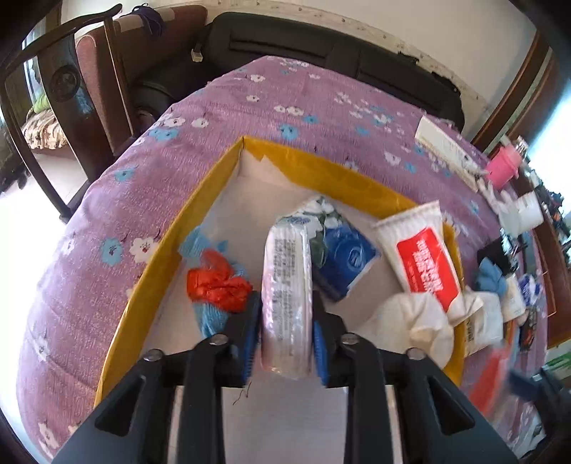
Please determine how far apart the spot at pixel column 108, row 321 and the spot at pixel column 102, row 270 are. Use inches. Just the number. 1.5
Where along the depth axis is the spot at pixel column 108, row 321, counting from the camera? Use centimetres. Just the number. 10.9
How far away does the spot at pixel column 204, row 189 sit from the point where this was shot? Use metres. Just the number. 0.142
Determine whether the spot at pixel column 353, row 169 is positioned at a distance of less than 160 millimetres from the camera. nope
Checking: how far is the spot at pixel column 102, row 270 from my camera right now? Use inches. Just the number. 4.8
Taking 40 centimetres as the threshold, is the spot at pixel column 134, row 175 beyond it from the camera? nope
